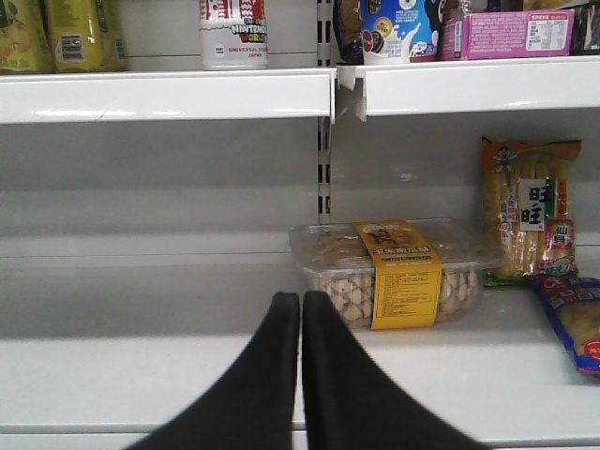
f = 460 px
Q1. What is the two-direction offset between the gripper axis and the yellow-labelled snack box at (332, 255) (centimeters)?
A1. right by 4.0 centimeters, down by 17.1 centimeters

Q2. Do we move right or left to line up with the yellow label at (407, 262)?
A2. right

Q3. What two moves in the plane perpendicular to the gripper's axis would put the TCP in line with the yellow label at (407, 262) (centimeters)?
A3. right by 11.7 centimeters, down by 16.1 centimeters

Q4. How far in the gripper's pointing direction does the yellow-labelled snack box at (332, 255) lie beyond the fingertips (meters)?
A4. around 0.380 meters

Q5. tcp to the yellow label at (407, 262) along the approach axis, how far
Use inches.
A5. around 13.4 inches

